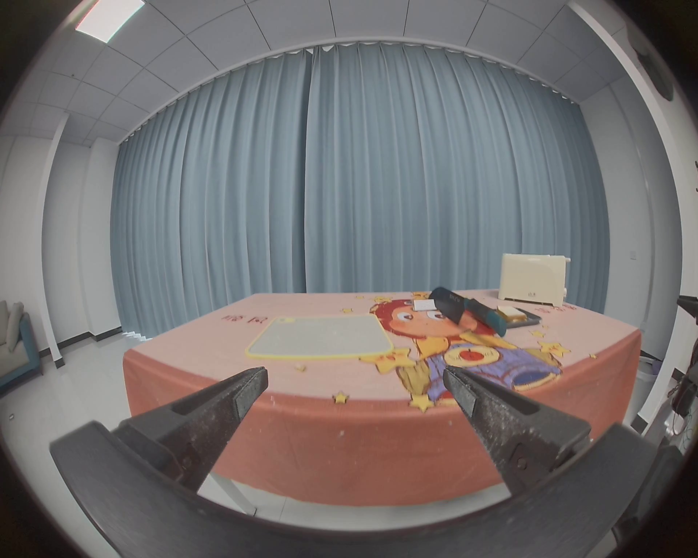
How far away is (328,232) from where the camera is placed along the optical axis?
4.022 ft

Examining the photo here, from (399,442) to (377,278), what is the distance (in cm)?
109.2

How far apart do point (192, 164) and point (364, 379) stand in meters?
2.084

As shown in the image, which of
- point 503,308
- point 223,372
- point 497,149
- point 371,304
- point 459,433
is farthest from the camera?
point 497,149

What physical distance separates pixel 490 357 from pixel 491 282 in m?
1.249

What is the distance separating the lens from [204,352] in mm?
280

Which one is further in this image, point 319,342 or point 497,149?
point 497,149

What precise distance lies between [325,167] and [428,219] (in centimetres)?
76.7

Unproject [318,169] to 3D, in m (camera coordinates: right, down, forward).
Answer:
(-0.203, -0.743, 1.158)

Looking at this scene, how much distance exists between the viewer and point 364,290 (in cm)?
126.2

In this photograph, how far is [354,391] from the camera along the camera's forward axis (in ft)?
0.683

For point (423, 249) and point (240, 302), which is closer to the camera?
point (240, 302)

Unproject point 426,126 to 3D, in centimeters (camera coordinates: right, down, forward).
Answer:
(55.1, -107.6, 104.7)

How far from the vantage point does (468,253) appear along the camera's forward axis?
117.5cm

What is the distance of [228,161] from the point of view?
3.891 ft

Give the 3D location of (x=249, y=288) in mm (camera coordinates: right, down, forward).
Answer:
(-741, 72, 1328)

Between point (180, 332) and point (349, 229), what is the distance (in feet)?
3.524

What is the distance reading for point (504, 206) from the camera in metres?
1.079

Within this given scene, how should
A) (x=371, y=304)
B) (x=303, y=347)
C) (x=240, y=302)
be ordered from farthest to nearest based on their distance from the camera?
(x=240, y=302), (x=371, y=304), (x=303, y=347)

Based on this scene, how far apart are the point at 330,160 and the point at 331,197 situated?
26.5cm

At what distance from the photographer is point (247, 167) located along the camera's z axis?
3.881ft

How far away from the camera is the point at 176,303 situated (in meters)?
1.454

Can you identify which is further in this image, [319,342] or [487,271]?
[487,271]
